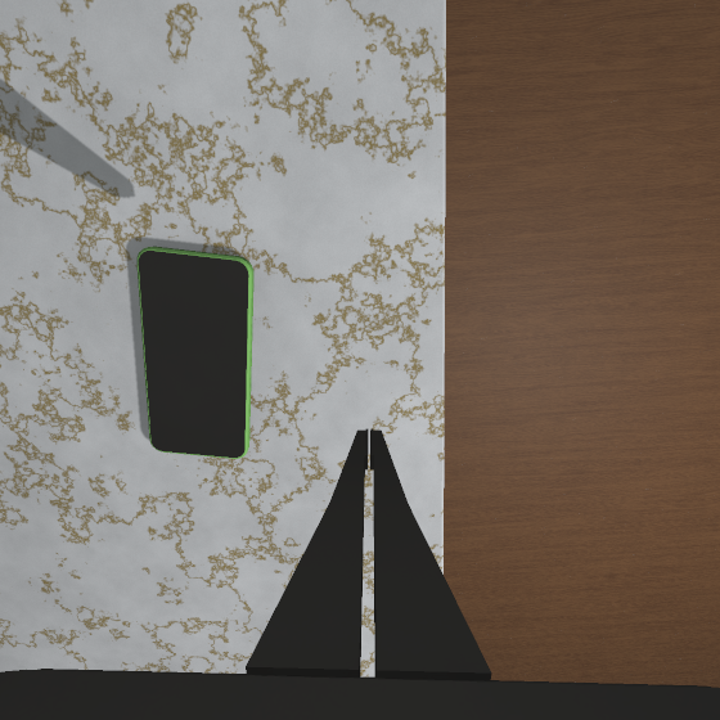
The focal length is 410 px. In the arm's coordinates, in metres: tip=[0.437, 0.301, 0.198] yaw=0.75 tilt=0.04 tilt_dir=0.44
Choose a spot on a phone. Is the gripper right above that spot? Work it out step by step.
Phone: pixel (197, 350)
Going straight down, the gripper lands at: (364, 350)
Offset right in the picture ≈ -0.114 m
Offset up in the picture ≈ 0.004 m
Picture right, in the arm's axes = (cos(yaw), sin(yaw)) = (cos(0.75), sin(0.75)) = (0.732, 0.682)
Picture up, in the arm's axes = (-sin(yaw), cos(yaw)) = (-0.682, 0.732)
Move = offset right · picture right + offset up · picture up = -0.114 · (0.732, 0.682) + 0.004 · (-0.682, 0.732) = (-0.086, -0.075) m
Target = tip + move = (0.437, 0.301) + (-0.086, -0.075) = (0.351, 0.226) m
Distance to move = √((-0.086)² + (-0.075)²) = 0.114 m
Lined up (within 0.02 m)? 0.114 ≥ 0.02, so no
